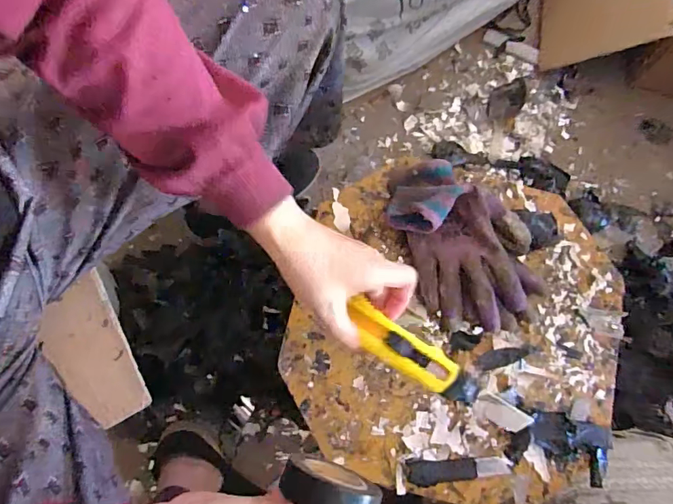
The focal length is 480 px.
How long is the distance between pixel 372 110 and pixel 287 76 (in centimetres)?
49.1

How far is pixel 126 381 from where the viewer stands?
0.493 m

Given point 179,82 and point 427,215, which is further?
point 427,215

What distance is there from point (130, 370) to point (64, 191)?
204 mm

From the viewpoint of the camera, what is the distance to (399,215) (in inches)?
20.51

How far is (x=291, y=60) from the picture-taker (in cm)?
41.4

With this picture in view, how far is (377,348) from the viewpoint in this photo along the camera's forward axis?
0.385m

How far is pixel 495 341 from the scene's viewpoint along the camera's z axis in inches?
21.01

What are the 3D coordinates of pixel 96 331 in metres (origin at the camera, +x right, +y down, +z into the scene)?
(-0.257, 0.086, 0.497)

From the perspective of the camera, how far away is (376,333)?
0.390m

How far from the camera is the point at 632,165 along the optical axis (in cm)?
89.9

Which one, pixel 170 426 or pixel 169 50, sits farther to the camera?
pixel 170 426

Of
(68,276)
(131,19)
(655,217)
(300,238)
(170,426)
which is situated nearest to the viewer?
(131,19)

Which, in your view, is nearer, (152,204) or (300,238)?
(300,238)

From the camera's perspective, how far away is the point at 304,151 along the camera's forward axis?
82.1 centimetres

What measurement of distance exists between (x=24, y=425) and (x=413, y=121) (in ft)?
2.500

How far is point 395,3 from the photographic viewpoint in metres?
0.690

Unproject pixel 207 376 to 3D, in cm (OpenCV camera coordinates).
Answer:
(-20.1, 19.4, 72.7)

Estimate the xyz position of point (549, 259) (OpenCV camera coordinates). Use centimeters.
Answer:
(24.4, 0.9, 56.3)

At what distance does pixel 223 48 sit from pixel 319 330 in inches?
11.72

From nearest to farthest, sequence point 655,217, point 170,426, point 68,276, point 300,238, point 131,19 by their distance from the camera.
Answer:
point 131,19 → point 300,238 → point 68,276 → point 170,426 → point 655,217

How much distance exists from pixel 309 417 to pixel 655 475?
0.449 metres

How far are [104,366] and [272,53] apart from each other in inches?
14.04
